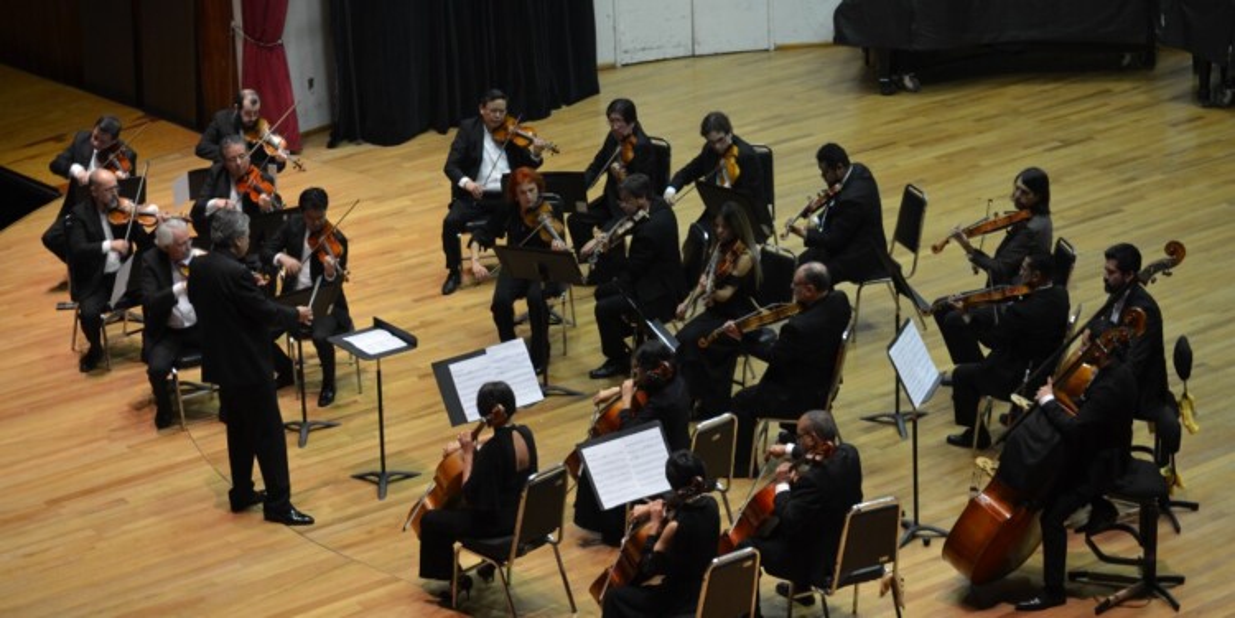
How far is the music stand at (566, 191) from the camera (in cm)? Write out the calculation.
Endpoints: (543, 189), (587, 189)
Real size ≈ 25.6 cm
Apparent size = 587 - 543 = 44 px
Focal length ≈ 3180 px
Distance from the camera = focal length × real size / apparent size = 3180 × 25.6 / 44 = 1850.2 cm
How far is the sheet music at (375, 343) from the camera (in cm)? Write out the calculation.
Endpoints: (343, 339), (407, 344)
Real size ≈ 29.8 cm
Apparent size = √((407 - 343)² + (344 - 339)²) = 64 px
Distance from the camera = focal length × real size / apparent size = 3180 × 29.8 / 64 = 1480.7 cm
